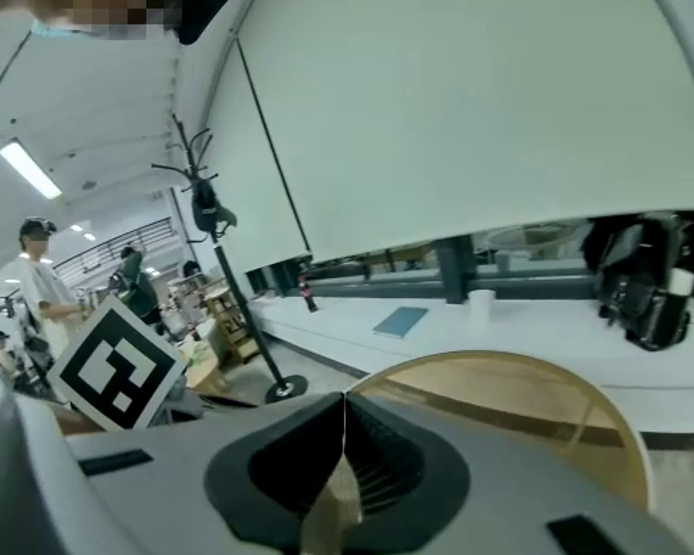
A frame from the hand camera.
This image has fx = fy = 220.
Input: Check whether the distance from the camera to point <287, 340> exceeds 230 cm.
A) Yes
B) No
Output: B) No
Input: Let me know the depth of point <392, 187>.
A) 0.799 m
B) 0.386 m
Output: A) 0.799 m
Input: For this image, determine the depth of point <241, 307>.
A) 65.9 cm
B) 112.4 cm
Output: B) 112.4 cm
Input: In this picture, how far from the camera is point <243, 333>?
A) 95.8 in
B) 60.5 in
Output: A) 95.8 in
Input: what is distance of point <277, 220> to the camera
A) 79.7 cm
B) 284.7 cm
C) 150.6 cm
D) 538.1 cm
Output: C) 150.6 cm
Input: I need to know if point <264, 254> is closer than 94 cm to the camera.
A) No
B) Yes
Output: A) No
